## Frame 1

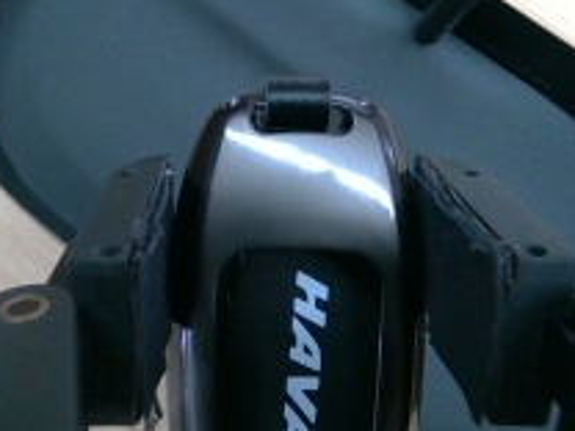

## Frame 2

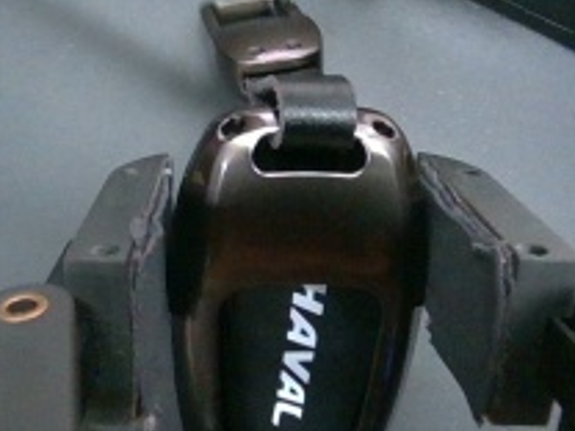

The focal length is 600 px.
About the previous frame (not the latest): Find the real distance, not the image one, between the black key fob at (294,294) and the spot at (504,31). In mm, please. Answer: 178 mm.
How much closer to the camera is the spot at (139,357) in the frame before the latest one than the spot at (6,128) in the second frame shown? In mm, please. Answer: 62 mm.
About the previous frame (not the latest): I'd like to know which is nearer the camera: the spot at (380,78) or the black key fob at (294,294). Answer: The black key fob at (294,294).
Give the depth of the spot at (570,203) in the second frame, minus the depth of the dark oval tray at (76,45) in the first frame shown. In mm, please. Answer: -75 mm.
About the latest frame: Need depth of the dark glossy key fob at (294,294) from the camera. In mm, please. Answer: 90 mm.
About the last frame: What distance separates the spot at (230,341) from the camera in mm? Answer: 92 mm.
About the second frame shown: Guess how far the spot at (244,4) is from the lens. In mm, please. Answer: 138 mm.
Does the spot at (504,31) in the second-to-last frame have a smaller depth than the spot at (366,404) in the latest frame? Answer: No.
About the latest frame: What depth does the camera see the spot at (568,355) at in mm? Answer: 72 mm.
